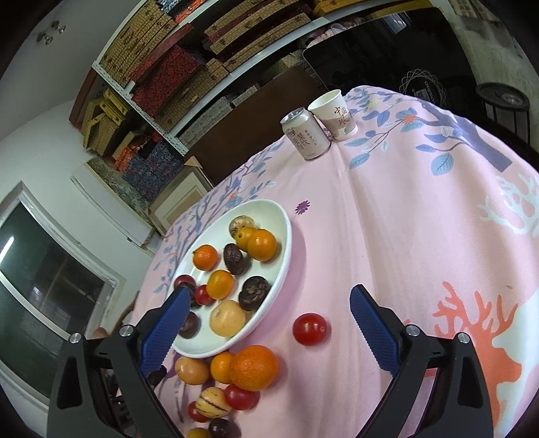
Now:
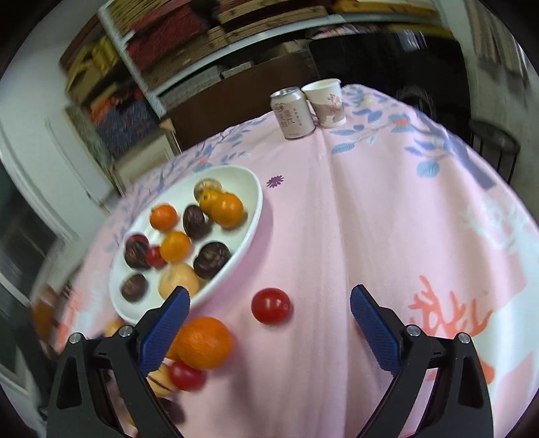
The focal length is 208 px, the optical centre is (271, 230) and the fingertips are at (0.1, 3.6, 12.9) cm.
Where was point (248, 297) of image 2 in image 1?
[289, 323]
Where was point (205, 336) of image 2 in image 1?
[253, 362]
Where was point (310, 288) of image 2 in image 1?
[342, 308]
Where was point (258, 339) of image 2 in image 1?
[301, 359]
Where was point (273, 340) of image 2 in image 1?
[314, 359]
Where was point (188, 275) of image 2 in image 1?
[235, 310]
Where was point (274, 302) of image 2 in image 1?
[312, 326]
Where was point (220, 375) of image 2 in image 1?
[269, 394]
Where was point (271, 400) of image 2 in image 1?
[315, 412]
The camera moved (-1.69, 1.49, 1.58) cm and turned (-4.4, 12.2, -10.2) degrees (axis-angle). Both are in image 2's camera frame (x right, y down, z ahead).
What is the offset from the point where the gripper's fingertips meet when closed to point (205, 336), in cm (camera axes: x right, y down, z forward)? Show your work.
Match in image 1: (253, 362)
Lens distortion: too large to triangulate
Estimated depth ≈ 13.0 cm
Right of the camera ≈ -4.7 cm
Down from the camera ≈ 7.7 cm
From the fingertips = (right, down, depth) - fingertips = (-4.7, 7.7, 13.0) - (0.1, 3.6, 12.9) = (-4.8, 4.1, 0.1) cm
Between the fingers? no
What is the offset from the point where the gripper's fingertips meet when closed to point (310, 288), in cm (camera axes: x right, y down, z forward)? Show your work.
Match in image 1: (342, 308)
Lens distortion: too large to triangulate
Estimated depth ≈ 16.3 cm
Right of the camera ≈ 3.2 cm
Down from the camera ≈ 4.8 cm
From the fingertips = (right, down, depth) - fingertips = (3.2, 4.8, 16.3) - (0.1, 3.6, 12.9) = (3.1, 1.2, 3.4) cm
Between the fingers? no
